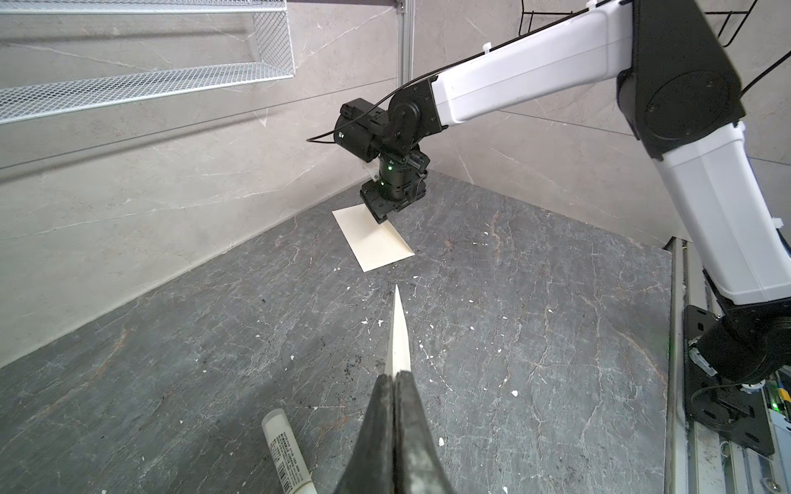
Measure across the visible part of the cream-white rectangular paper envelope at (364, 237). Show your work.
True size ≈ 10.6 cm
Edges: (350, 245), (391, 223)
Size in pixels = √((391 − 350)² + (245 − 223)²) = 47 px
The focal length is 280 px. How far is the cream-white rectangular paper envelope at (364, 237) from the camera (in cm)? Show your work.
Depth = focal length × true size / size in pixels = 280 × 10.6 / 47 = 63.1 cm
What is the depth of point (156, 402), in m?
0.344
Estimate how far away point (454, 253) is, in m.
0.558
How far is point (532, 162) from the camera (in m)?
0.718
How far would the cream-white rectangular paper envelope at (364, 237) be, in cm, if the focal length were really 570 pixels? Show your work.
Depth = focal length × true size / size in pixels = 570 × 10.6 / 47 = 128.6 cm
